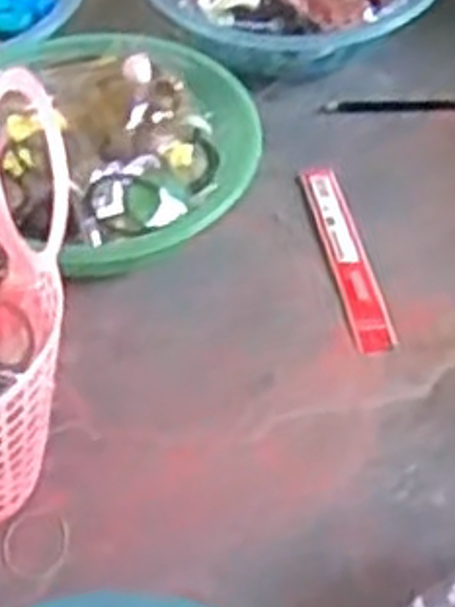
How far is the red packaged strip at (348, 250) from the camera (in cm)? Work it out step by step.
Edges: (315, 167), (380, 353)
Real size ≈ 14.0 cm
Size in pixels = √((380 − 315)² + (353 − 167)²) = 197 px
Focal length ≈ 1250 px
Depth = focal length × real size ÷ size in pixels = 1250 × 14.0 ÷ 197 = 88.8 cm
